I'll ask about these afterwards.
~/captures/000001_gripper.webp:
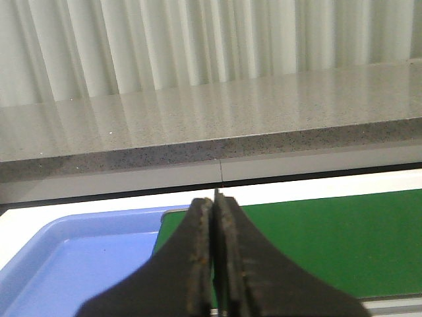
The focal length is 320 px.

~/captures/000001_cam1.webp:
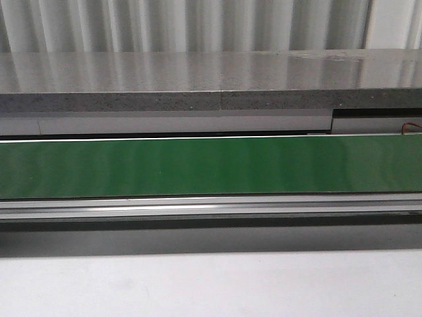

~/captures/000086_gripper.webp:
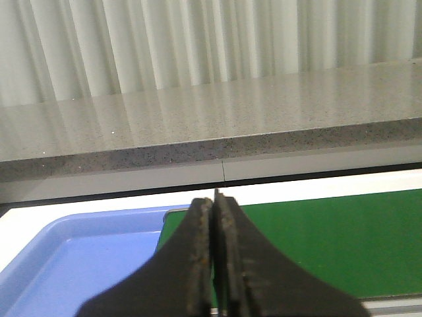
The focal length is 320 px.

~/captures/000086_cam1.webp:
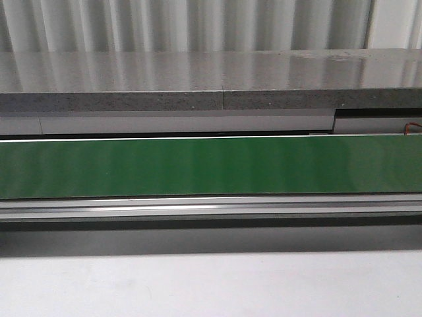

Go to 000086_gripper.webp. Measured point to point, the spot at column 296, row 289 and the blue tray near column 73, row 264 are 17.6 inches apart.
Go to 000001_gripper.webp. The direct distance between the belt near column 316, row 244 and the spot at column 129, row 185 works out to 15.1 inches.
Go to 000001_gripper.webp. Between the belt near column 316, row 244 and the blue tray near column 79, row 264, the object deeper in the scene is the blue tray.
